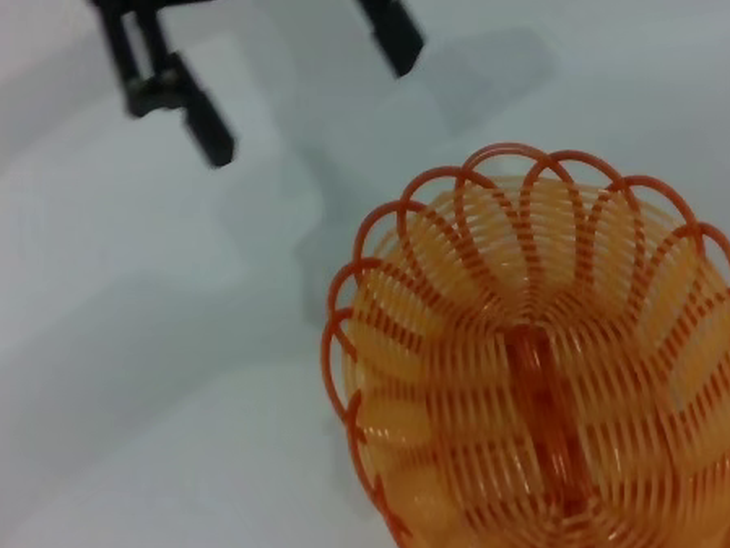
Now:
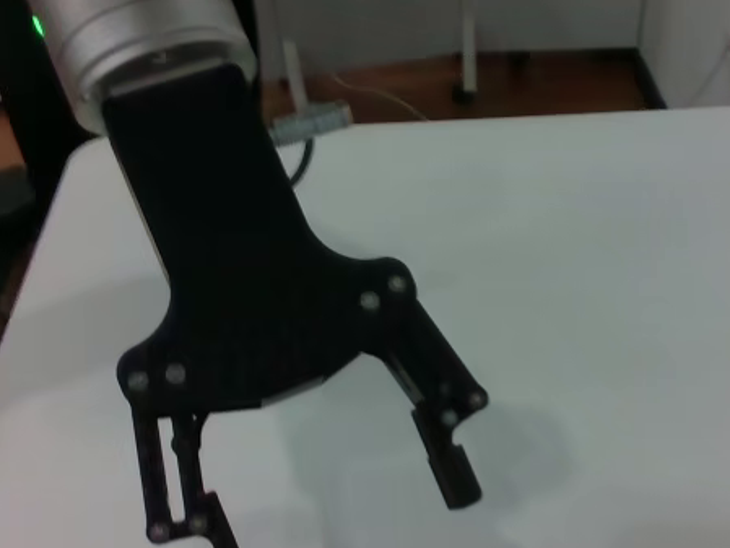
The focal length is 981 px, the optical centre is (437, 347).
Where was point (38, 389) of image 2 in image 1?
[0, 133]
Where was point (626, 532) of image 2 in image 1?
[554, 133]
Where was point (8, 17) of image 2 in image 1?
out of view
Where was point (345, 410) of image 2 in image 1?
[284, 94]
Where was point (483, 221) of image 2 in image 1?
out of view
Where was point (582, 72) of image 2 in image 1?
out of view
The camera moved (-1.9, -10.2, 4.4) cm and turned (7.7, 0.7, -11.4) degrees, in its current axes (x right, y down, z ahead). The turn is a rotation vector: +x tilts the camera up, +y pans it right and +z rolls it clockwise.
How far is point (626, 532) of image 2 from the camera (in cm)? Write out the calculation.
In image 1: (554, 133)
Lens distortion: small
Corrected for the turn = (554, 133) rotated by (-7.7, -0.7, 11.4) degrees = (566, 293)
Parallax in y = 293 - 532 = -239 px
Pixels from centre = 293 - 347 = -54 px
Depth = (focal length * move down - pixels from centre * move ahead) / parallax = (981 * (-10.2) - (-54) * 4.4) / (-239) = (-10006.2 - (-237.6)) / (-239) = -9768.6 / (-239) = 40.9 cm
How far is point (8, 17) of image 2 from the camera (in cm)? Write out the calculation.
In image 1: out of view, so can't triangulate
Depth: about 128.3 cm
